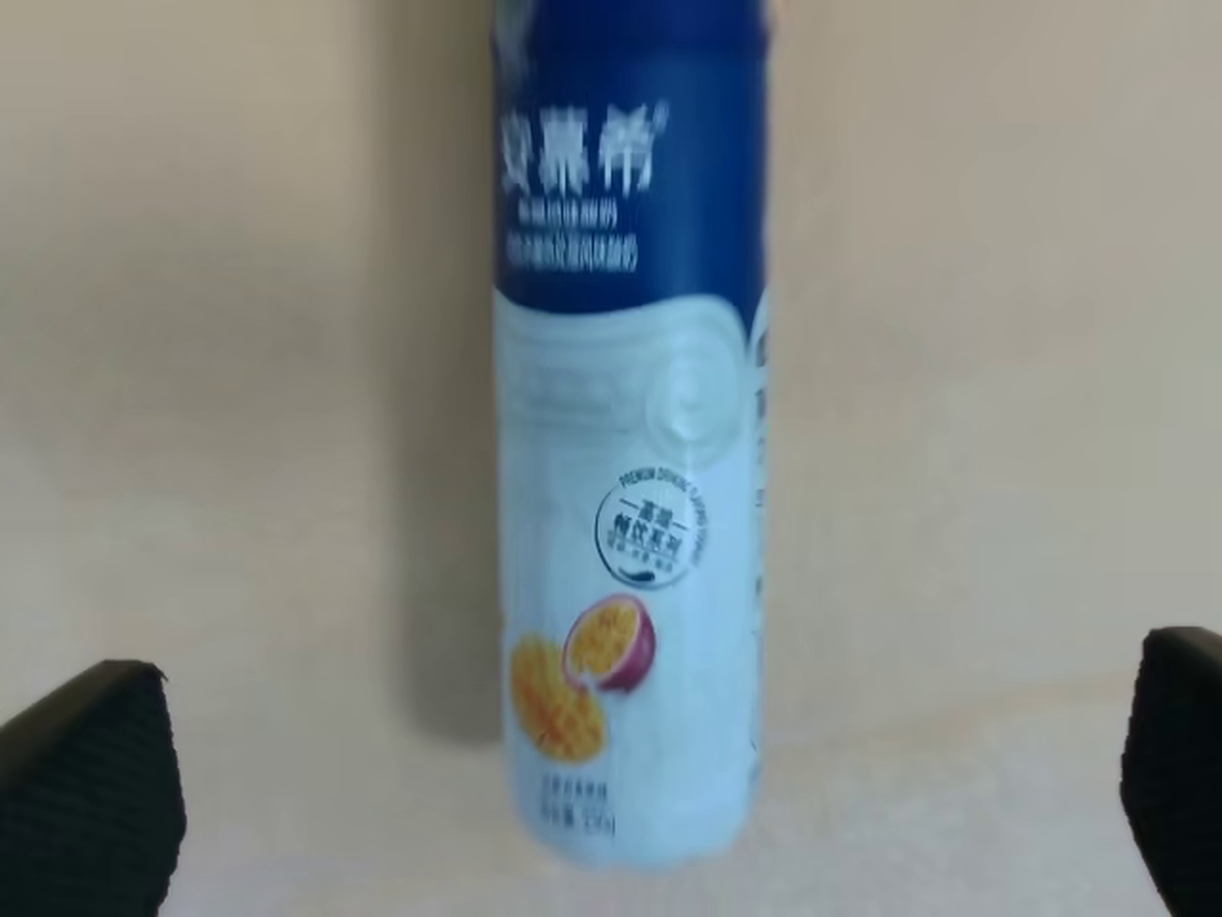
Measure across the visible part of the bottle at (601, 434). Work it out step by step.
Actual size ≈ 4.5 cm
Opposite edges: (499, 434), (764, 434)
Apparent size = 764 − 499 = 265 px
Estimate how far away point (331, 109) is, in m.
0.21
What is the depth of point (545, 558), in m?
0.20
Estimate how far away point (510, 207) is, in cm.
18.2
